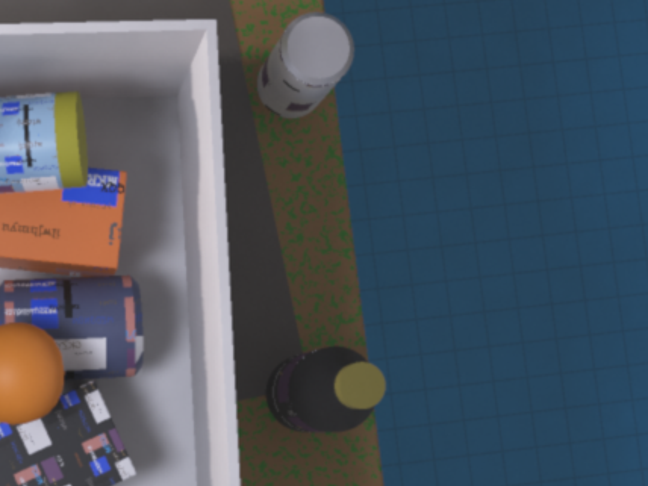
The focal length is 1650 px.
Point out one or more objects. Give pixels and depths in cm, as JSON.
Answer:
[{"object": "bottle", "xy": [324, 389], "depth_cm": 110.7}, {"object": "jar", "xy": [74, 320], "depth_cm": 118.4}]

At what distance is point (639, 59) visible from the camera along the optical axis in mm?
2206

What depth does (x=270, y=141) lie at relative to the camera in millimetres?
1306

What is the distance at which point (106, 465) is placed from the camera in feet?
3.89

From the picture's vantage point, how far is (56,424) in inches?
46.54

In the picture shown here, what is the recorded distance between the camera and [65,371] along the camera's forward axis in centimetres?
119.7

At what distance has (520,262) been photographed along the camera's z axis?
214.7 cm

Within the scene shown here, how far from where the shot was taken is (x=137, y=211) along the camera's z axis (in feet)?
4.19
